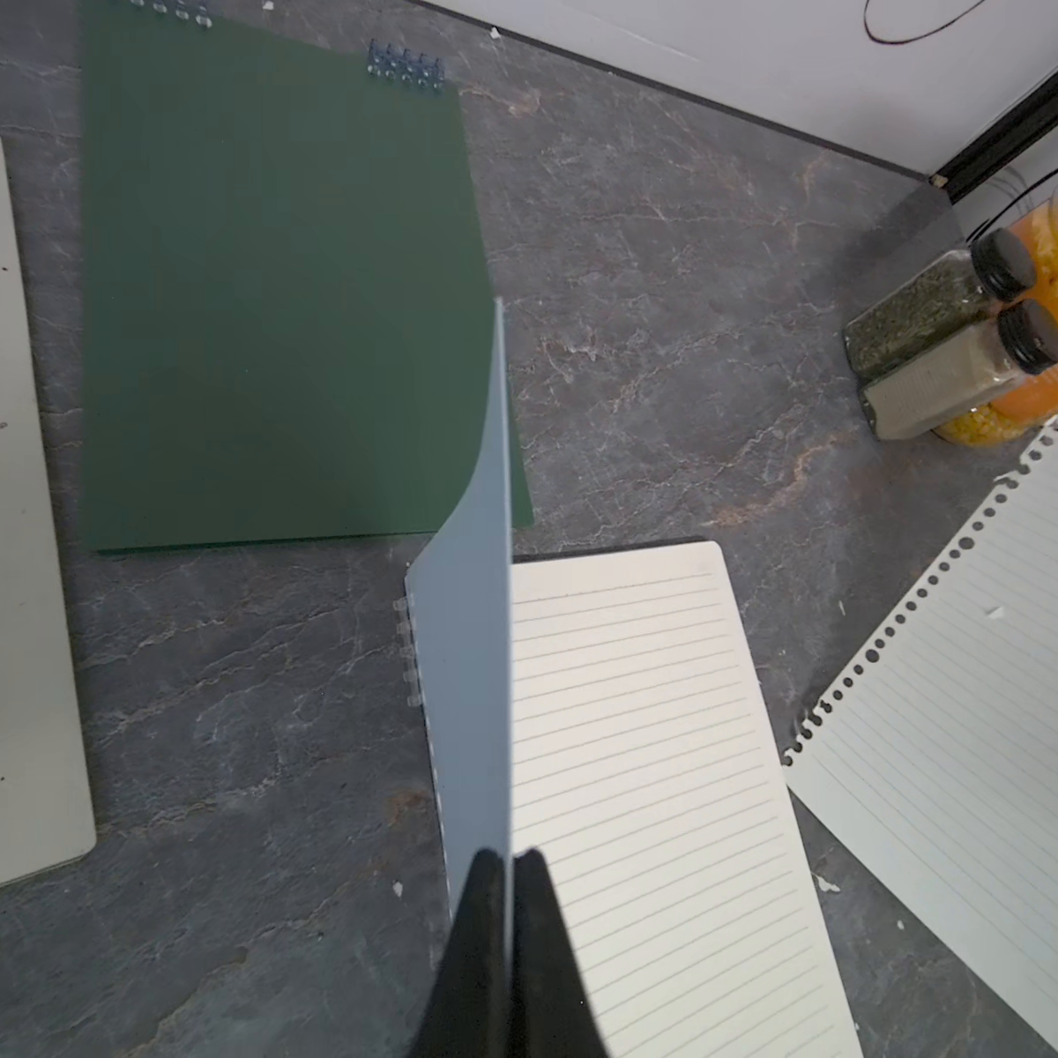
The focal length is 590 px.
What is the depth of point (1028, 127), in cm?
58.2
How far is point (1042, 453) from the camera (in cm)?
33.3
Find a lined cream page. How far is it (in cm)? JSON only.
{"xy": [653, 806], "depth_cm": 28.3}
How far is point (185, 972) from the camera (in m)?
0.198
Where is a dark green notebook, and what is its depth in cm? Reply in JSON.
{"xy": [289, 292], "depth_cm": 28.0}
